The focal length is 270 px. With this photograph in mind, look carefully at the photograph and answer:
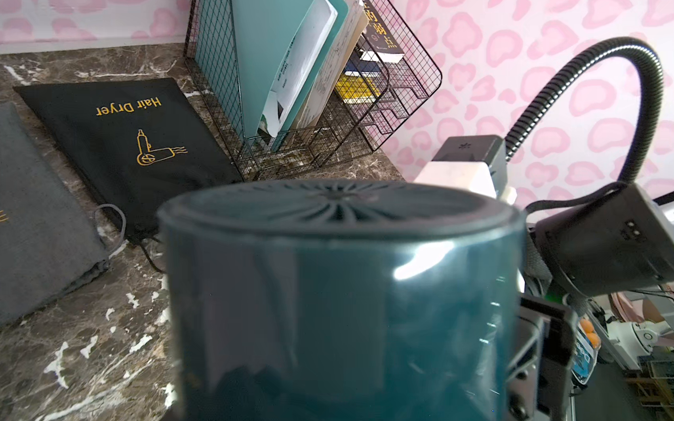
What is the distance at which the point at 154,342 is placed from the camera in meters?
0.34

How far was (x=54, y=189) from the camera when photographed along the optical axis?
33.1 centimetres

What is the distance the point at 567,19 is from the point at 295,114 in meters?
0.57

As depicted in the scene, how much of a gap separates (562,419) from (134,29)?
29.76 inches

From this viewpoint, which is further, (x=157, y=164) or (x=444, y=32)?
(x=444, y=32)

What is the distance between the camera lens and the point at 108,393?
0.976ft

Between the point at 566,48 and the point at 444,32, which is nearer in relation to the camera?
the point at 566,48

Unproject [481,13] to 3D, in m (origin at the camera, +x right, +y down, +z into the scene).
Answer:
(0.323, -0.414, 0.580)

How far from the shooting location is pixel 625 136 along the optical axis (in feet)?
1.79

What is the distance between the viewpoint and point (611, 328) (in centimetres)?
107.8

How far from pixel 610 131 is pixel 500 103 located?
212 mm

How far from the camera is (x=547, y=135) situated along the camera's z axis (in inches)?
24.22

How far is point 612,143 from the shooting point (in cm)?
56.1

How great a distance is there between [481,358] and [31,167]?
1.628 ft

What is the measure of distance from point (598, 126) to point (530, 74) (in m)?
0.17

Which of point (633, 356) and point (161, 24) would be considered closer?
point (161, 24)

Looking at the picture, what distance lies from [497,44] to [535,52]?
0.250ft

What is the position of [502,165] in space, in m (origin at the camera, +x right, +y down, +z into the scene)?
(0.086, -0.022, 0.137)

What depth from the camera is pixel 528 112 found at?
0.15 metres

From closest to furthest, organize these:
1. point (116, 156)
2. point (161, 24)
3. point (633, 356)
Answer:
point (116, 156) < point (161, 24) < point (633, 356)

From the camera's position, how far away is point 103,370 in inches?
11.92

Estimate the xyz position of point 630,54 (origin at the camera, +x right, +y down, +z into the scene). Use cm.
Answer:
(15.9, -7.9, 14.2)

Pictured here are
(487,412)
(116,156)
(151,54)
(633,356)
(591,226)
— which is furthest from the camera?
(633,356)
